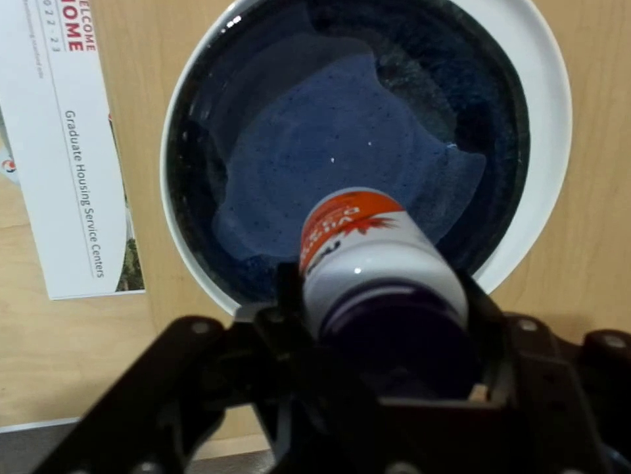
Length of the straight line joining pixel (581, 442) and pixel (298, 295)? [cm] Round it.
8 cm
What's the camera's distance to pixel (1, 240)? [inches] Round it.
13 in
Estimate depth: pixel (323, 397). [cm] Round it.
9 cm
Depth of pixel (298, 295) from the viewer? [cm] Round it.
14 cm
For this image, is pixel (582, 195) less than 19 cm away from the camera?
no
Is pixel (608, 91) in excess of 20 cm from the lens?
yes
